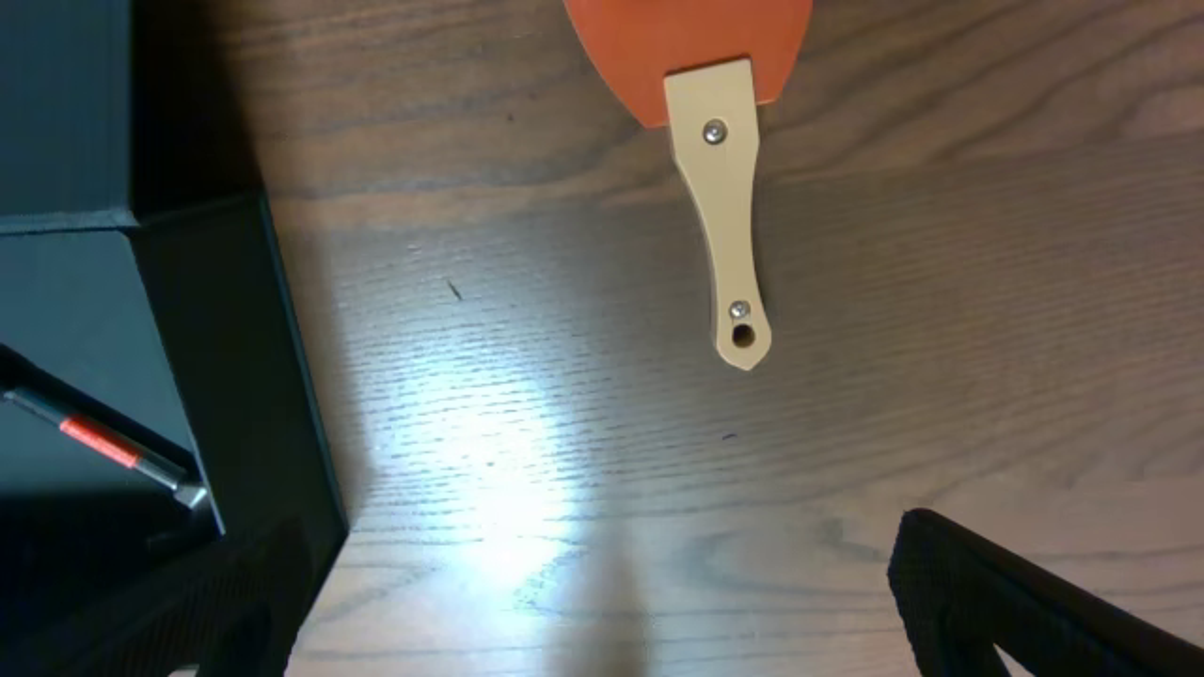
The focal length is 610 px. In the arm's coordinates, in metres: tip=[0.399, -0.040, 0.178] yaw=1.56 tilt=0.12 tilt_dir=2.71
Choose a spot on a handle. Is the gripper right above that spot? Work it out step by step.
Handle: at (708, 93)
Where the gripper would land: (579, 279)
Error right in the picture ≈ 0.049 m
Error up in the picture ≈ 0.078 m
Picture right, in the arm's axes = (cos(yaw), sin(yaw)) = (cos(1.56), sin(1.56)) = (0.011, 1.000)
Picture up, in the arm's axes = (-sin(yaw), cos(yaw)) = (-1.000, 0.011)
Move = error right × picture right + error up × picture up = 0.049 × (0.011, 1.000) + 0.078 × (-1.000, 0.011) = (-0.077, 0.050) m
Goal = tip + move = (0.399, -0.040) + (-0.077, 0.050) = (0.322, 0.010) m
Length of the move = √((-0.077)² + 0.050²) = 0.092 m
Lined up (within 0.02 m)? 0.092 ≥ 0.02, so no
